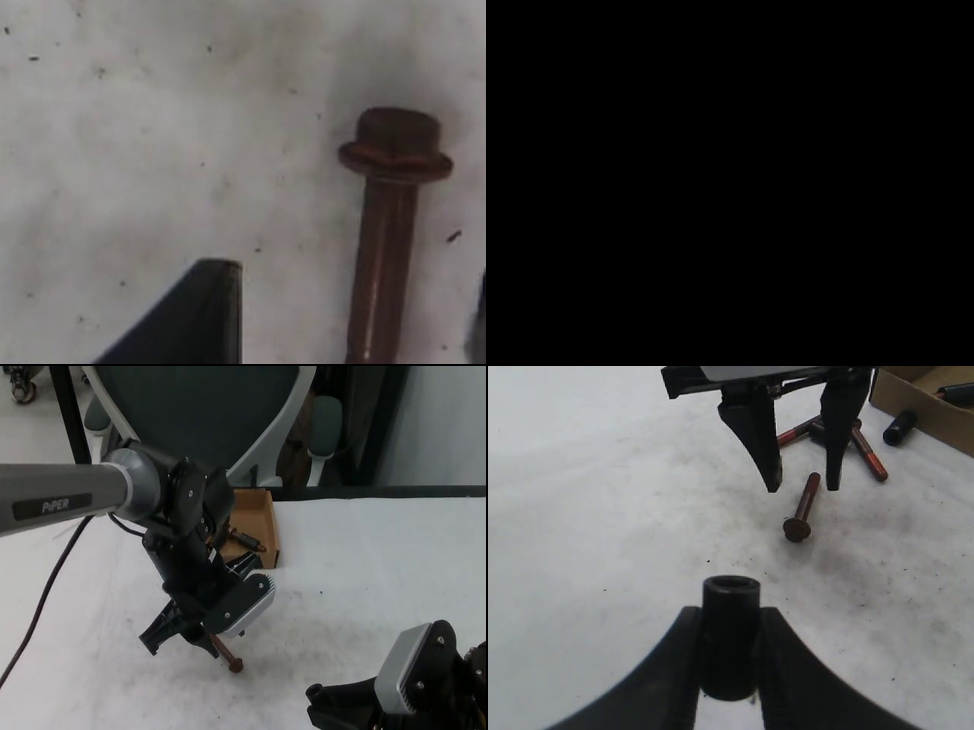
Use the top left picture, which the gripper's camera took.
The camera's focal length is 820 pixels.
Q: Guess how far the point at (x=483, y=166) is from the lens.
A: The camera is 15.0 centimetres from the point at (x=483, y=166).
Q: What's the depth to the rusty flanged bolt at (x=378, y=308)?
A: Somewhere near 15.1 centimetres.
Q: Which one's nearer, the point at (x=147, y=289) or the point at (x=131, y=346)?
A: That would be the point at (x=131, y=346).
